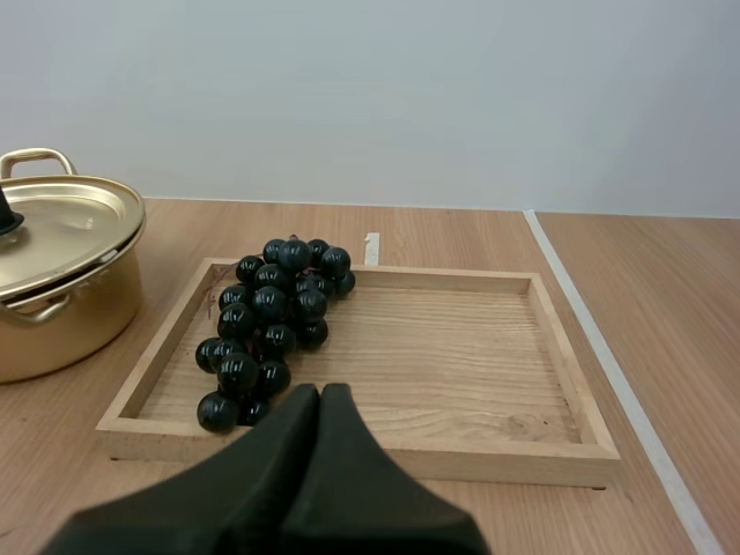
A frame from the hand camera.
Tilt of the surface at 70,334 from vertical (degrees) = 14
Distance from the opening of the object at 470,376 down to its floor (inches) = 0.6
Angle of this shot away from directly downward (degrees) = 54
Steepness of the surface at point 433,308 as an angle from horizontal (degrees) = 0
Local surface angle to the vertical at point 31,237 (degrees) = 82
